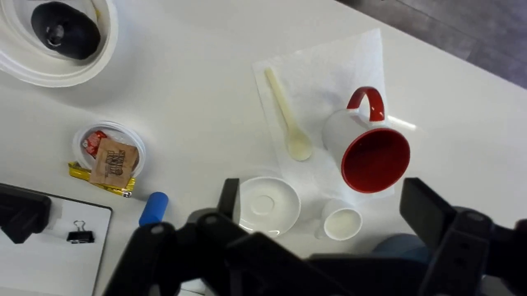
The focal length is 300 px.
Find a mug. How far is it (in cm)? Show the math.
Location: (368, 148)
Edge pixels: (345, 108), (390, 186)
Size in pixels = sqrt((390 - 345)^2 + (186 - 108)^2) = 90 px
True size ≈ 12.4 cm
Distance from the camera = focal length * true size / size in pixels = 300 * 12.4 / 90 = 41.3 cm
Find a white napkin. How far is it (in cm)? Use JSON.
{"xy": [322, 71], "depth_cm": 42.1}
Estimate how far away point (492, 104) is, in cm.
47.2
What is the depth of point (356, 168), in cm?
41.7
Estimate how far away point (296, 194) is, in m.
0.488
